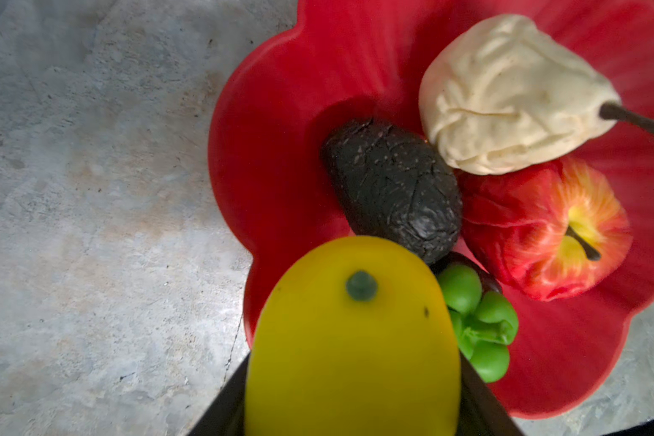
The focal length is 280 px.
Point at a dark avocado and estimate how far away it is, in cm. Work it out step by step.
Position in the image: (394, 179)
Endpoints: (320, 155), (461, 216)
Apparent size = sqrt((461 - 320)**2 + (216 - 155)**2) = 154 px
Real size ~ 7.7 cm
Distance = focal length * real size / apparent size = 280 * 7.7 / 154 = 14.0 cm
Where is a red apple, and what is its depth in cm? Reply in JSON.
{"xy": [546, 225], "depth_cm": 12.6}
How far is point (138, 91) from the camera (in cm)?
15.1
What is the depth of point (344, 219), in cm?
17.1
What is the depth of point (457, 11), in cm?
15.2
